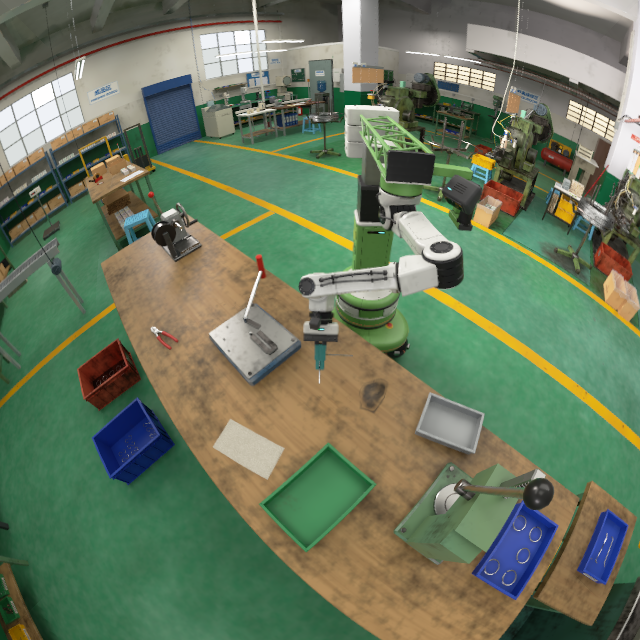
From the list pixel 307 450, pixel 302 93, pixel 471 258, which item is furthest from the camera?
pixel 302 93

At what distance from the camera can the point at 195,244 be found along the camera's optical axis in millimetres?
1430

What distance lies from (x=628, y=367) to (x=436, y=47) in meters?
10.357

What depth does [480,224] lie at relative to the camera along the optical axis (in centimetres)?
309.4

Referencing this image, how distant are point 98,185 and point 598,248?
721.3 centimetres

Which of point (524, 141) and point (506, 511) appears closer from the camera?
point (506, 511)

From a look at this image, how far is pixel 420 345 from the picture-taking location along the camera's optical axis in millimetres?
1974

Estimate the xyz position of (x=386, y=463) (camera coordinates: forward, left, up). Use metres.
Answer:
(0.732, -0.190, -0.410)

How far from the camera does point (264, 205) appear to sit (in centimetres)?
345.5

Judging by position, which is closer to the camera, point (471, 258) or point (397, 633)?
point (397, 633)

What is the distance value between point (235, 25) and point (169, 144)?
4554 millimetres

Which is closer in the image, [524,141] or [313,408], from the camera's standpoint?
[313,408]

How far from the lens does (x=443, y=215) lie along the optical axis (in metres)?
3.206

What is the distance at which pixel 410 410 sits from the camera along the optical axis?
835 millimetres

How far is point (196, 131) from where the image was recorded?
6.917 m

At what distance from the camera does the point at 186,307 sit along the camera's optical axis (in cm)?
116.3

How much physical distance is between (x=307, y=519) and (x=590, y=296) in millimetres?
3639

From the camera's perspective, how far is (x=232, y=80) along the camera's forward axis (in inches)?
258.73

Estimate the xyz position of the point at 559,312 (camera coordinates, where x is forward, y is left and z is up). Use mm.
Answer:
(2116, -2351, 74)

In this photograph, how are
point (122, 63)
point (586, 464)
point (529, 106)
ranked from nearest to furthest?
point (586, 464) → point (122, 63) → point (529, 106)

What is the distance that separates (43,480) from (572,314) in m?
4.954

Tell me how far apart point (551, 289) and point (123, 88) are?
994.3cm

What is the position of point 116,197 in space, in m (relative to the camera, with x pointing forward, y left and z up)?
(3.496, 3.281, 1.975)
